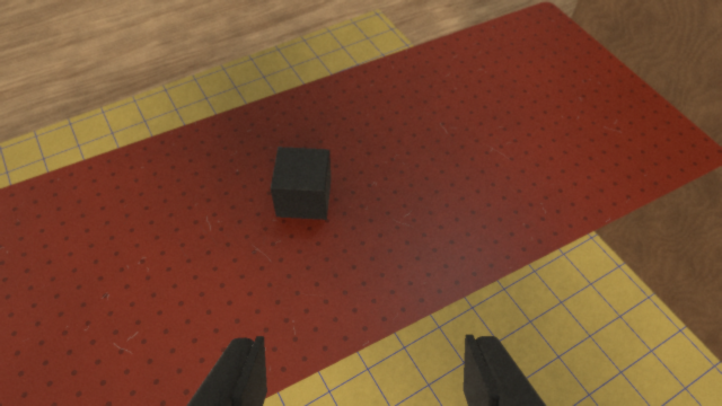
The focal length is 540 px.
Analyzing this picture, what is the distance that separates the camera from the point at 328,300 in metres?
0.36

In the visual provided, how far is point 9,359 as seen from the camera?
336 millimetres

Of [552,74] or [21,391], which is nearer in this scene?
[21,391]

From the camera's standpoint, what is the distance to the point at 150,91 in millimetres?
472

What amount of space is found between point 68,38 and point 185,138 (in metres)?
1.24

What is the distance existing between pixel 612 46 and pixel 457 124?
401 millimetres

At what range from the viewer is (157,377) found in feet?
1.09

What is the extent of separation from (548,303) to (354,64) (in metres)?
0.27

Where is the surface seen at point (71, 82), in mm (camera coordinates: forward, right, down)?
(1336, -720, -299)

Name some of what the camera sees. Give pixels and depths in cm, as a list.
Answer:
- cube (301, 183): 37.1 cm

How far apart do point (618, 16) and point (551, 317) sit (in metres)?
0.51

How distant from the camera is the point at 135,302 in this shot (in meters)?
0.36

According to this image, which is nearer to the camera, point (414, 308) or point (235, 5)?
point (414, 308)

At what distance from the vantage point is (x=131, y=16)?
58.56 inches

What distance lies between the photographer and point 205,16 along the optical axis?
149.3 cm

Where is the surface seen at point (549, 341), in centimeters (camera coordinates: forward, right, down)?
(34.9, 12.3, 9.0)

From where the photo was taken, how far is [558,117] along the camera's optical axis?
0.46 m
